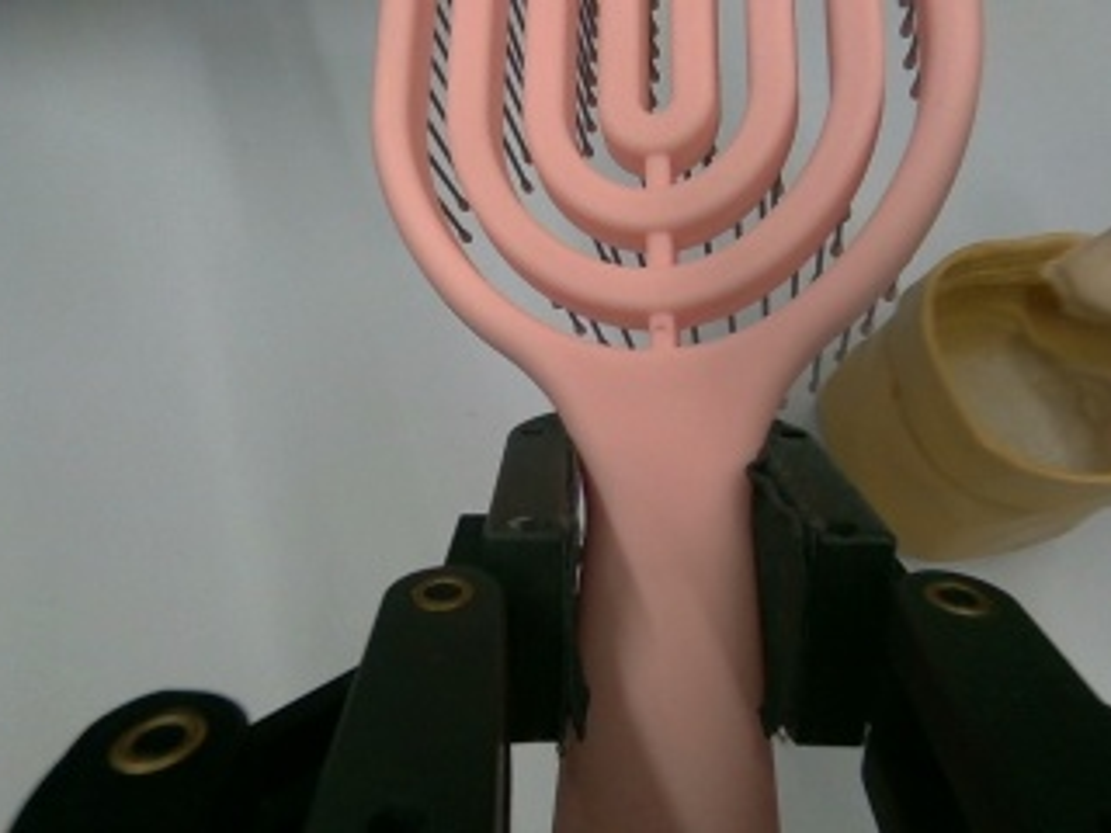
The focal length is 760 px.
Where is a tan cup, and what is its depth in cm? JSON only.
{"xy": [1015, 414], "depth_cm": 22.7}
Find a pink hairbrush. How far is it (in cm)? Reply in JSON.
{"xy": [664, 393], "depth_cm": 7.6}
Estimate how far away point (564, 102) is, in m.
0.083
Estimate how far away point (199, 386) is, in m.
0.235
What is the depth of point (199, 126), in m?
0.271
